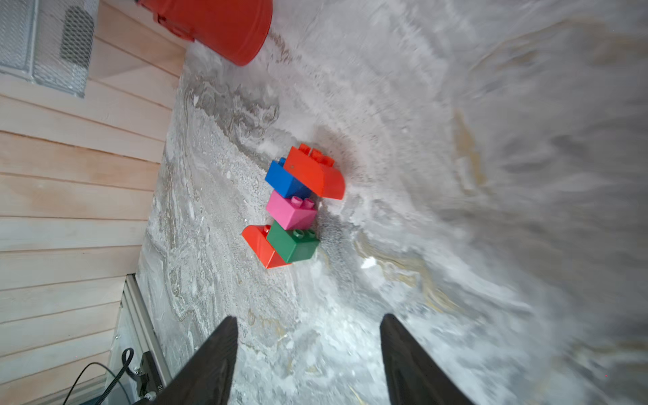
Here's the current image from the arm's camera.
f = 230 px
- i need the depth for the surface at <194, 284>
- The camera is 34.2 centimeters from the surface at <194, 284>.
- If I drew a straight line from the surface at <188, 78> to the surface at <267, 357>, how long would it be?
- It's about 44.4 centimeters.
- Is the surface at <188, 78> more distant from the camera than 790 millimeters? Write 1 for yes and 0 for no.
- 0
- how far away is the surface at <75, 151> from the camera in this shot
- Looks like 40.0 centimeters.
